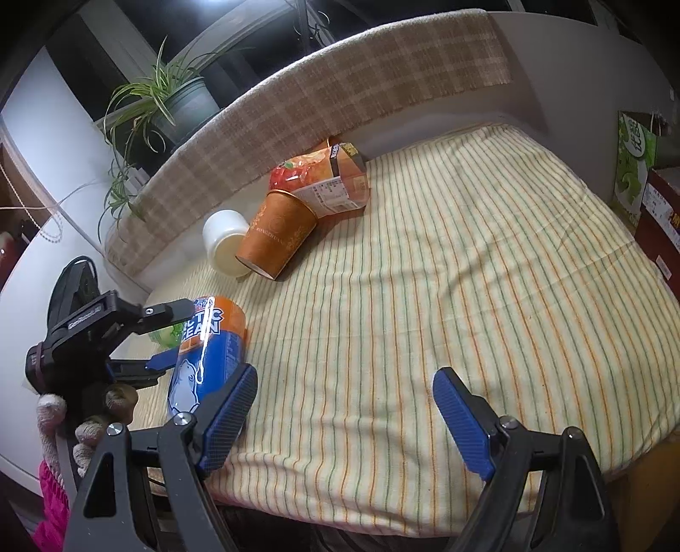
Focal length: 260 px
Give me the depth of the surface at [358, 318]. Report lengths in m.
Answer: Depth: 0.206 meters.
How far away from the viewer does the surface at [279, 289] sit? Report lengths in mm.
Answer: 279 millimeters, roughly.
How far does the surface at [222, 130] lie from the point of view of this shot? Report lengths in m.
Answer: It's roughly 0.308 meters from the lens.
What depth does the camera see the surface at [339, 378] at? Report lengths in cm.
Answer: Maybe 18.3 centimeters.
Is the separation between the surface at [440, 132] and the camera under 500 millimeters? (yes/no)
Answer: yes
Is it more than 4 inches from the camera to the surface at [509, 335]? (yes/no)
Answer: yes
